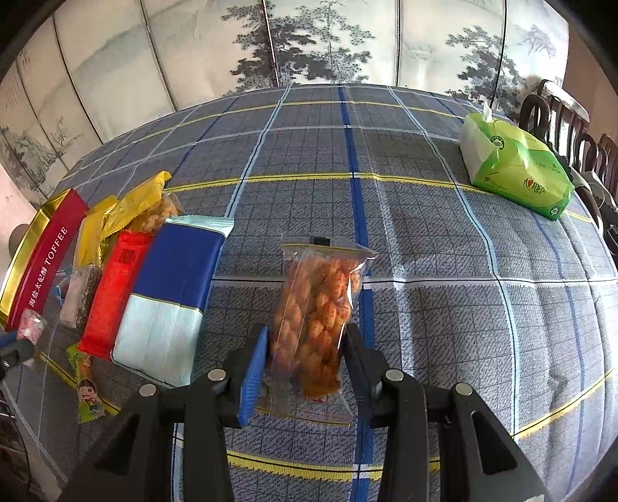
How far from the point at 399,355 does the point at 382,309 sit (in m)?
0.030

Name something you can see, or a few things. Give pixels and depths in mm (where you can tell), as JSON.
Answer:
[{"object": "green tissue pack", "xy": [514, 170]}, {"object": "blue-white pack", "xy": [170, 301], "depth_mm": 127}]

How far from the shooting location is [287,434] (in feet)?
0.328

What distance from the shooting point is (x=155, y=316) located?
0.120 meters

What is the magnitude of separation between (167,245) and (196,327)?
63 mm

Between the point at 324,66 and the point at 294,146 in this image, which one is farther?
the point at 324,66

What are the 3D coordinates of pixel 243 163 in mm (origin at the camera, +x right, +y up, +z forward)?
(-65, 110, 230)

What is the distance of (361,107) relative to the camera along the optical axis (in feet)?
0.977

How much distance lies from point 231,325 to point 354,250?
85 mm

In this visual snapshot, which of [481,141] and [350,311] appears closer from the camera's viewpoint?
[350,311]

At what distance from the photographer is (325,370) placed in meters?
0.094

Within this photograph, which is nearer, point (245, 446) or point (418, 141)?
point (245, 446)

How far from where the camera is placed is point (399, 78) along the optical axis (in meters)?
0.696

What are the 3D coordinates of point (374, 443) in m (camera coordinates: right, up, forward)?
(0.035, -0.089, 0.092)

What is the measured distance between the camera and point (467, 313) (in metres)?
0.120

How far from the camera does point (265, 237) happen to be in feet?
0.559

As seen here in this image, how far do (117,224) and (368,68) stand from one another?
0.998 metres

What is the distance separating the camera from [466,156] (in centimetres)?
19.8
